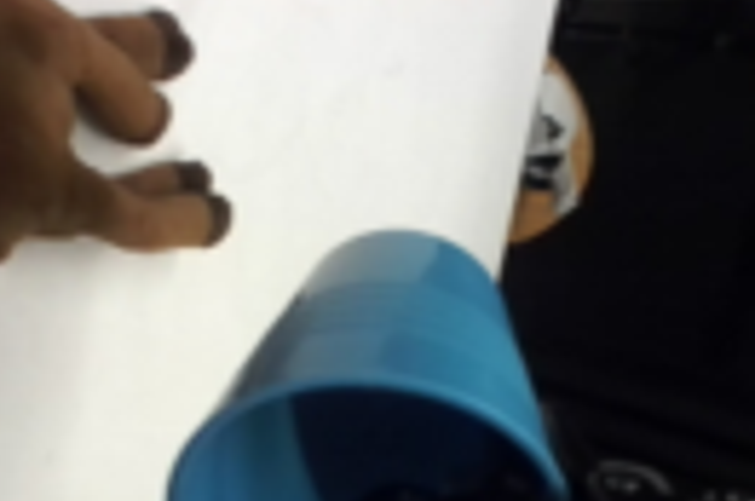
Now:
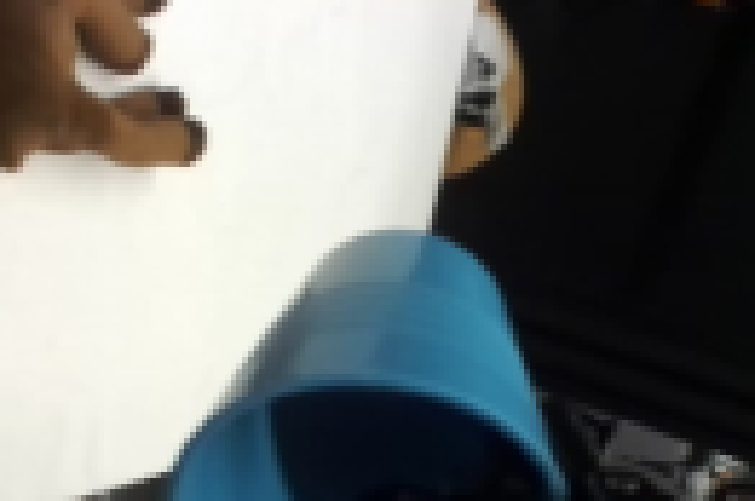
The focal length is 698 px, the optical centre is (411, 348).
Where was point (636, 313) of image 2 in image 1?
[725, 388]
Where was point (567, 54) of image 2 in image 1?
[635, 113]
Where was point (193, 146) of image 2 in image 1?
[215, 225]
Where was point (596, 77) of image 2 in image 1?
[668, 135]
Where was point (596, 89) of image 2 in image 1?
[668, 147]
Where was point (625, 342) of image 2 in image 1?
[714, 422]
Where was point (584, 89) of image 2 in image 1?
[655, 148]
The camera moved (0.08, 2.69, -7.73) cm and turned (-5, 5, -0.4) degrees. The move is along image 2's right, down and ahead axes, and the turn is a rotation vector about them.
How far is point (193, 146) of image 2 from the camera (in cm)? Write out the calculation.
In image 1: (215, 225)
Lens distortion: small
Without the rotation = (215, 225) rotated by (5, -5, 0.4) degrees = (144, 155)
Disparity in x = 144 - 193 = -49 px
Pixels from centre = 144 - 411 = -267 px
Depth = (focal length * move right - pixels from centre * move ahead) / disparity = (698 * 0.08 - (-267) * (-7.73)) / (-49) = (55.84 - 2063.91) / (-49) = -2008.07 / (-49) = 41.0 cm
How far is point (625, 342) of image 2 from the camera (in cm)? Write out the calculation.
In image 1: (714, 422)
Lens distortion: small
Without the rotation = (714, 422) rotated by (5, -5, 0.4) degrees = (642, 361)
Disparity in y = 361 - 342 = 19 px
Pixels from centre = 361 - 348 = 13 px
Depth = (focal length * move down - pixels from centre * move ahead) / disparity = (698 * 2.69 - 13 * (-7.73)) / 19 = (1877.62 - (-100.49)) / 19 = 1978.11 / 19 = 104.1 cm
